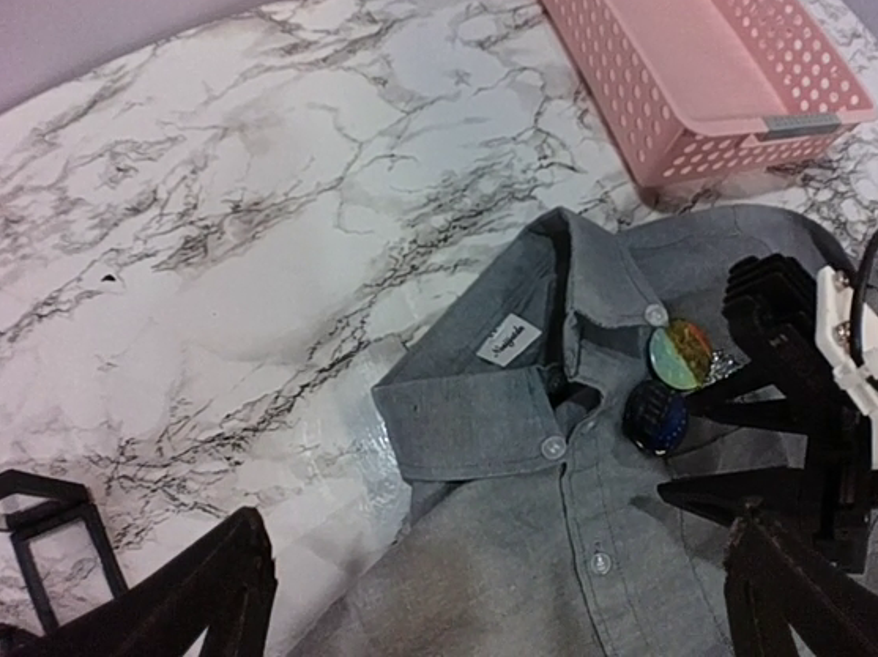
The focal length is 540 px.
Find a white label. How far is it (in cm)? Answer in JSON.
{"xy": [513, 334], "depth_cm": 30.6}
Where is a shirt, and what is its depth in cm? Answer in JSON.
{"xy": [544, 547], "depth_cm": 24.4}
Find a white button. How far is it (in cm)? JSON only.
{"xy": [552, 448], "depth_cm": 23.3}
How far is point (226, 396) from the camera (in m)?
0.268
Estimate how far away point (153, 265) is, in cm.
28.9
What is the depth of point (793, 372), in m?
0.159
